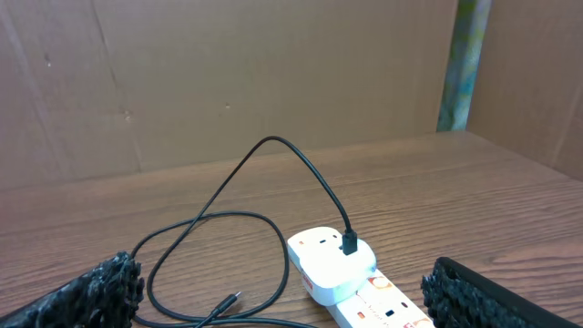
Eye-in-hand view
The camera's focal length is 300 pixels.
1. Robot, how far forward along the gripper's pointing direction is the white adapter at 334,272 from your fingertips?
Along the tool axis, the white adapter at 334,272 sits beyond the tool tip by 12.7 cm.
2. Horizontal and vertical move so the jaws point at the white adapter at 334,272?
The end effector points straight at the white adapter at 334,272 after shifting 4.0 cm to the right and 12.7 cm down.
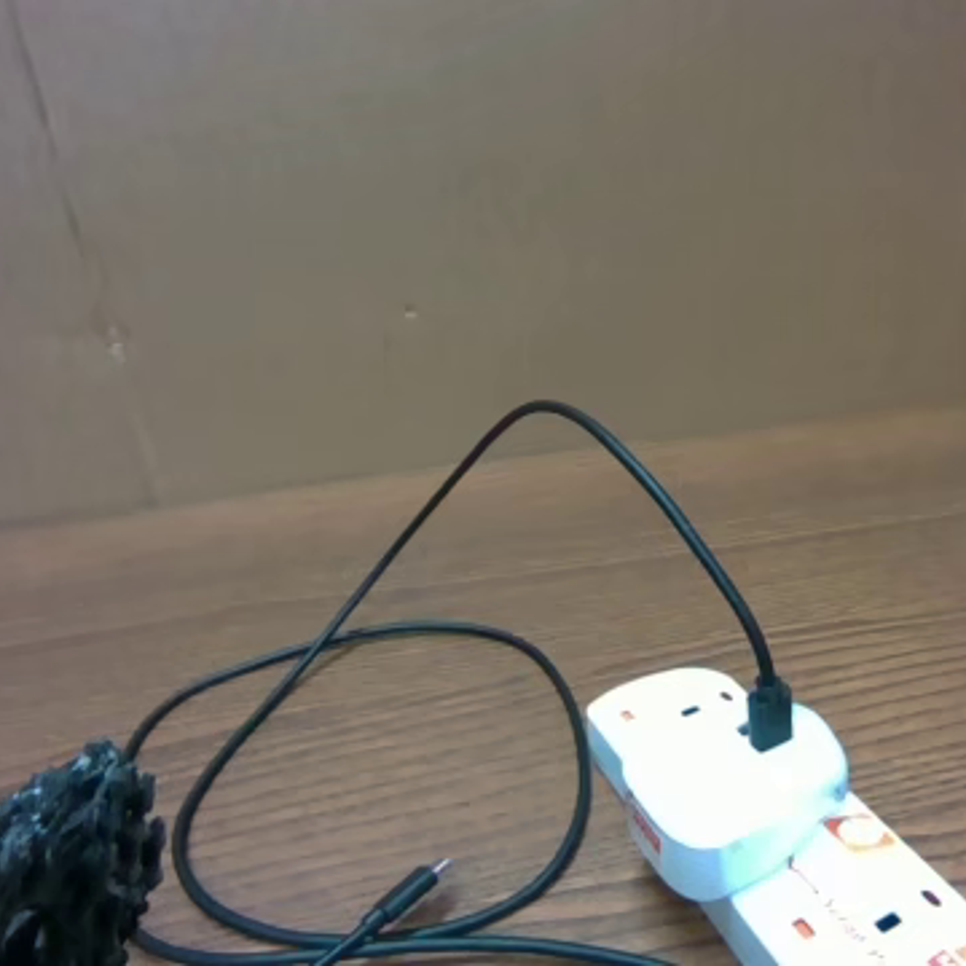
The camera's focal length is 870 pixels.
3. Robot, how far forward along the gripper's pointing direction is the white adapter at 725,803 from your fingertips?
Along the tool axis, the white adapter at 725,803 sits beyond the tool tip by 12.7 cm.
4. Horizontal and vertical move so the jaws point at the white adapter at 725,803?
The end effector points straight at the white adapter at 725,803 after shifting 4.0 cm to the right and 12.8 cm down.
